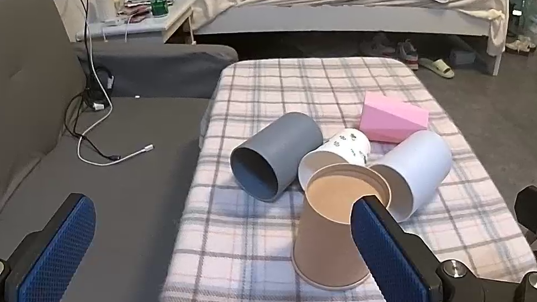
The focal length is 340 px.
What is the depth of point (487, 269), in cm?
23.2
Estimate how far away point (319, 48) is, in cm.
201.5
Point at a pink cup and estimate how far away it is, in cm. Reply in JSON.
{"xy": [392, 116], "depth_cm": 41.2}
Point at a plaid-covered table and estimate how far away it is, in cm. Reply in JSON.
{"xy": [278, 284], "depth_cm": 27.8}
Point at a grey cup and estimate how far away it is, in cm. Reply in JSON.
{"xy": [273, 154], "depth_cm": 35.3}
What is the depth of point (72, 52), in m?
1.024
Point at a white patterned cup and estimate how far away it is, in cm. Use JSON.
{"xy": [336, 152], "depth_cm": 33.4}
